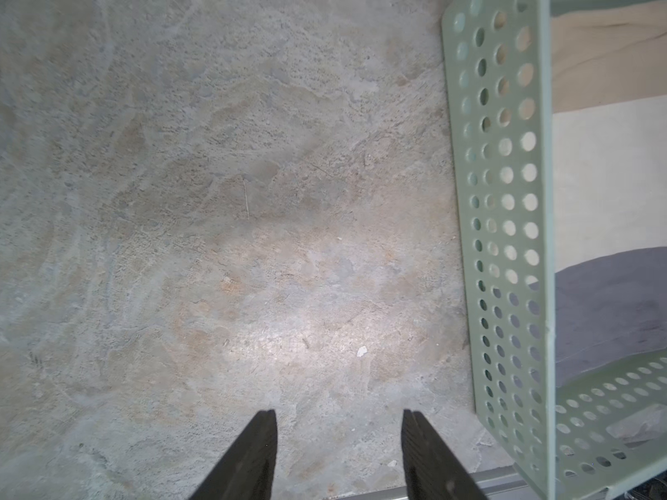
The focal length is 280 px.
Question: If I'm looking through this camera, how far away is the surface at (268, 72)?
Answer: 17.1 centimetres.

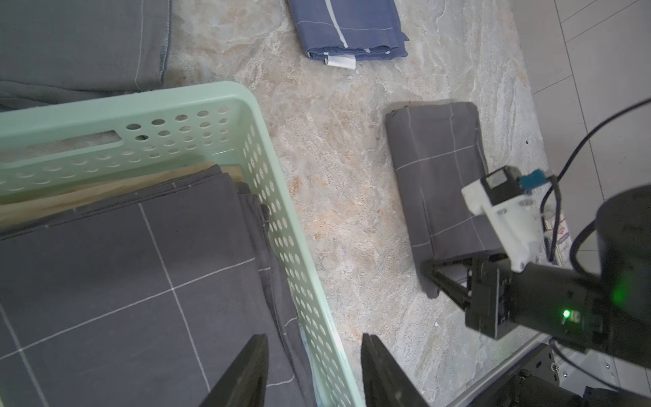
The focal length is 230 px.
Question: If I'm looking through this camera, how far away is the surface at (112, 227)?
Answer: 15.2 centimetres.

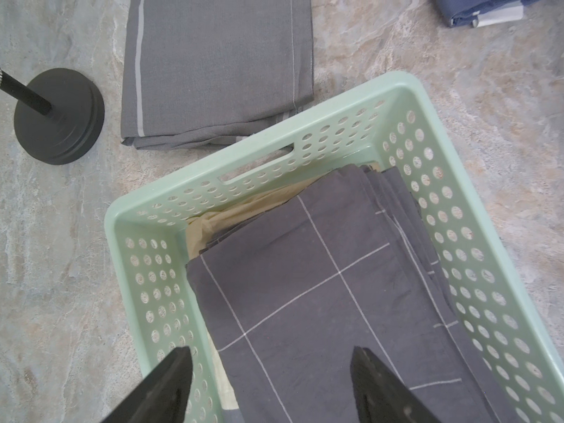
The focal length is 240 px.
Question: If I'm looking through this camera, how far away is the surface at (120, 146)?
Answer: 27.6 centimetres.

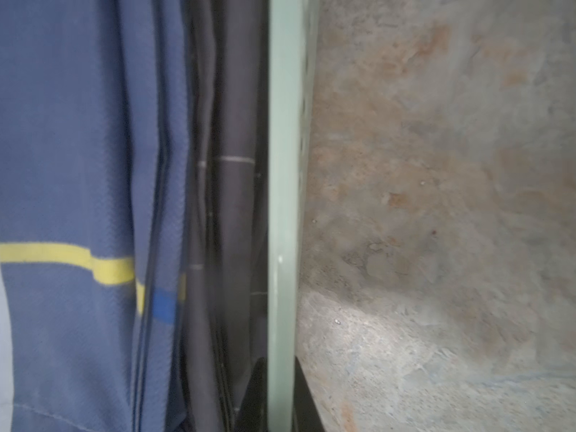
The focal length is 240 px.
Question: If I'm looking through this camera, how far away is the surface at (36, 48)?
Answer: 7.9 centimetres.

